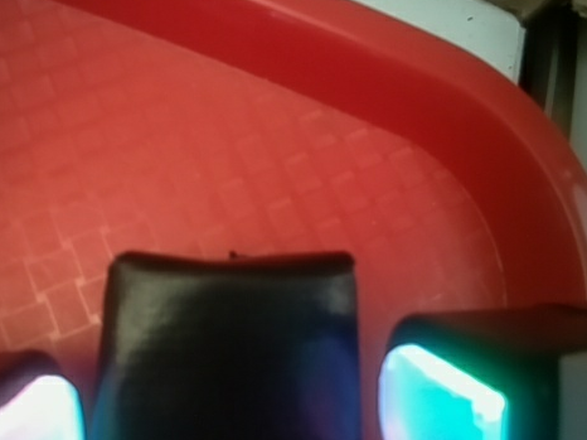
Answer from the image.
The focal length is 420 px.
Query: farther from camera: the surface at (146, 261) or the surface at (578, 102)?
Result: It would be the surface at (578, 102).
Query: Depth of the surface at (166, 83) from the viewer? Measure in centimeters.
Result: Somewhere near 9.5cm.
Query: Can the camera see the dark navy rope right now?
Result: No.
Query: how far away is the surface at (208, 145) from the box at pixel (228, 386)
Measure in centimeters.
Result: Close to 5.4cm.
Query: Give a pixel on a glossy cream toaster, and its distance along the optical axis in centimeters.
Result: I don't see a glossy cream toaster.
